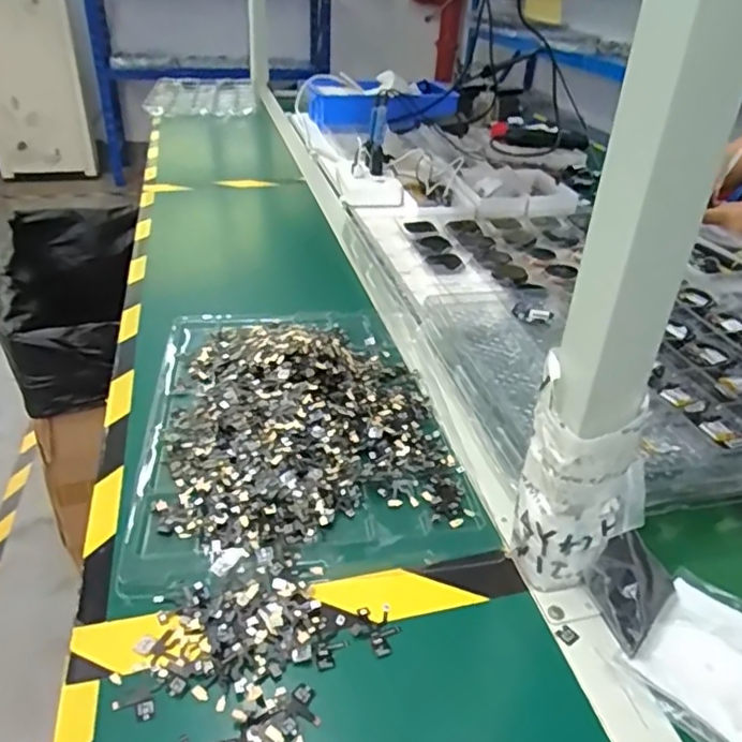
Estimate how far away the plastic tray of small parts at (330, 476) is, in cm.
58.2
